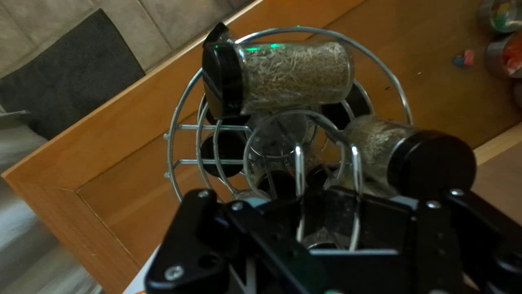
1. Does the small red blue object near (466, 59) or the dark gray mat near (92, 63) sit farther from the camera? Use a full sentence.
Out of the small red blue object near (466, 59) and the dark gray mat near (92, 63), the one further from the camera is the dark gray mat.
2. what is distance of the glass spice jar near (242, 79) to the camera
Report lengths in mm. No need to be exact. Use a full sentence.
The glass spice jar near (242, 79) has a depth from the camera of 172 mm.
